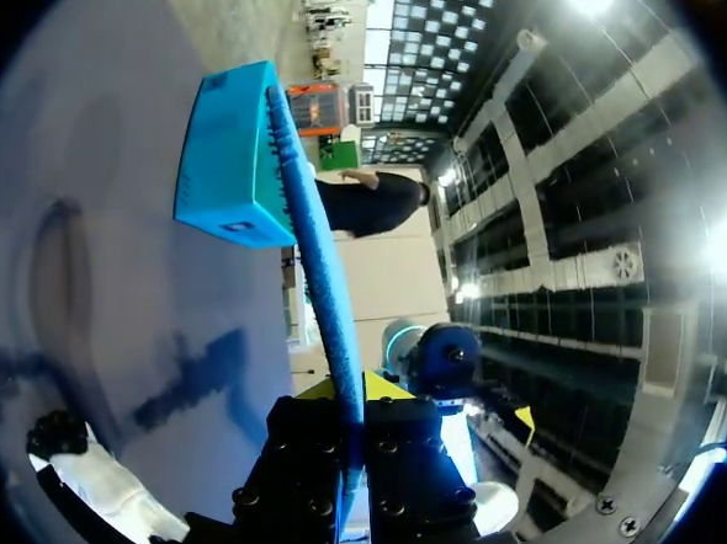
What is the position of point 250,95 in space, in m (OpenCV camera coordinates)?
(-0.183, -0.290, 0.325)

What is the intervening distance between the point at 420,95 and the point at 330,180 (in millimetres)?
7679

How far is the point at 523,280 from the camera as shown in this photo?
625.9 centimetres

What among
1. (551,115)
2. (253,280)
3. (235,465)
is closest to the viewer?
(235,465)

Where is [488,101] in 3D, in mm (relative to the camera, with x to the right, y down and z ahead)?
(4161, -5615, 6511)

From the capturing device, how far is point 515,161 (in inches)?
237.16

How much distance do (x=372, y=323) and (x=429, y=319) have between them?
0.507m

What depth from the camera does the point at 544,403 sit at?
5.082 meters

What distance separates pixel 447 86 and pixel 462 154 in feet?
8.632

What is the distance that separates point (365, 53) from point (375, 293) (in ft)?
25.859

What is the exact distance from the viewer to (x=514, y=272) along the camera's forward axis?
21.623 feet

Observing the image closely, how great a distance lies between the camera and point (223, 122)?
32.2cm

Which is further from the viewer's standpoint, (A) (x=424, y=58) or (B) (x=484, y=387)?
(A) (x=424, y=58)

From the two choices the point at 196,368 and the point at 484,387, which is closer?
the point at 484,387

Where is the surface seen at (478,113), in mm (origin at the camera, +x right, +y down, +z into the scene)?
(3978, -5412, 7096)

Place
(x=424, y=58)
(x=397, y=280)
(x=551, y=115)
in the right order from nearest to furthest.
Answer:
(x=397, y=280) < (x=551, y=115) < (x=424, y=58)

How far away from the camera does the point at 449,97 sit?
7.609m

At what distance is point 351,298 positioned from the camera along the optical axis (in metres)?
2.318

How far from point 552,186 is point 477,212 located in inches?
121.32

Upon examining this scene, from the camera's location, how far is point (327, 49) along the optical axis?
5.527 meters

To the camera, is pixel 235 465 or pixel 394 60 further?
pixel 394 60

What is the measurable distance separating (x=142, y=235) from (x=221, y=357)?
29.0 cm

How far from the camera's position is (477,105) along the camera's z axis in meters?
6.955
